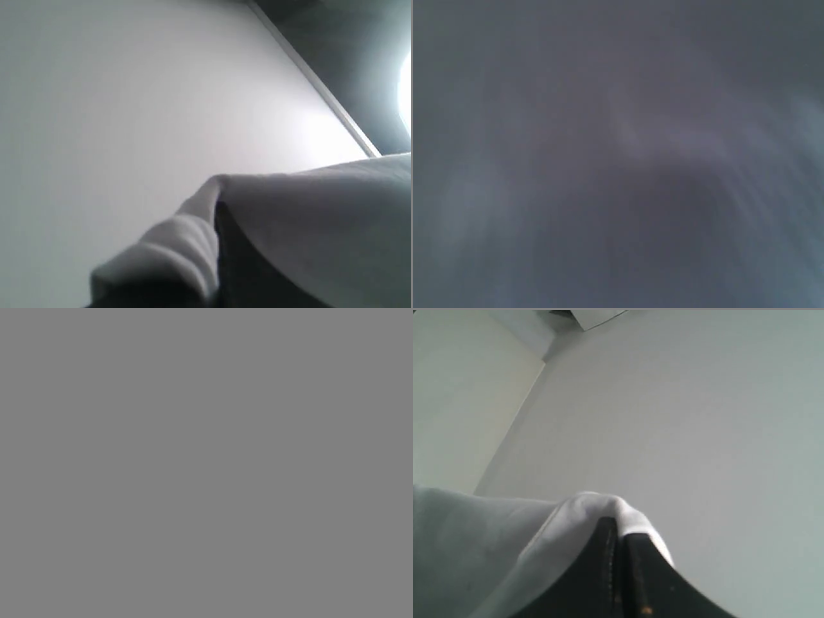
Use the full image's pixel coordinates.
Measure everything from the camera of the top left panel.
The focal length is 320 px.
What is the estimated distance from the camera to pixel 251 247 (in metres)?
0.084

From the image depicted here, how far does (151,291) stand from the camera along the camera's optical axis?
0.208 ft

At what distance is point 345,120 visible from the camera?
140.3 centimetres

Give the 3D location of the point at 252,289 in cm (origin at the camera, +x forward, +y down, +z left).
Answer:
(6.5, 3.0, -1.0)

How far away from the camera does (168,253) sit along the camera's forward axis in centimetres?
8.0

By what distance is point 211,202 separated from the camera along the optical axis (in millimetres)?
114

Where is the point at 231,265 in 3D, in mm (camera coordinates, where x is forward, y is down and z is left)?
(75, 30, -6)

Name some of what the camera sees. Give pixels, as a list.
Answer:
- bright glare [404,91]
- white T-shirt [333,212]
- dark band [333,57]

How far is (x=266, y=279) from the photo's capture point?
0.069 metres

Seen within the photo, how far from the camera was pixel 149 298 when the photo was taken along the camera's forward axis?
6.1 cm

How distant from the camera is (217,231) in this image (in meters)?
0.094
